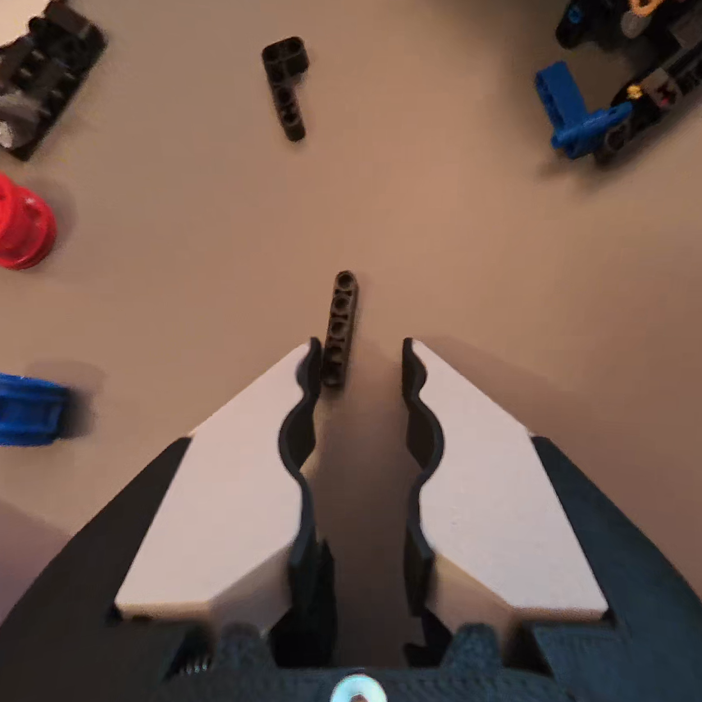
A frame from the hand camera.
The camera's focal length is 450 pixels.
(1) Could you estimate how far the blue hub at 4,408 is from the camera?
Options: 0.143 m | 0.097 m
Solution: 0.143 m
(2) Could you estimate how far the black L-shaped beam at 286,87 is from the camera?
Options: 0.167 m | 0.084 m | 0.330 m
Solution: 0.167 m
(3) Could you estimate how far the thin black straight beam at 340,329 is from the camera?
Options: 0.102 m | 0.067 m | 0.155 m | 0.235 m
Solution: 0.155 m
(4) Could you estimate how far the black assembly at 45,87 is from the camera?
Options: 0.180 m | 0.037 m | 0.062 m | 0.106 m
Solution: 0.180 m
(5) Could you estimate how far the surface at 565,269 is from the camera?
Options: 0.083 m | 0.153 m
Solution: 0.153 m
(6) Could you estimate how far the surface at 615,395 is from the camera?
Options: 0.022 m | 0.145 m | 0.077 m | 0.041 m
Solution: 0.145 m
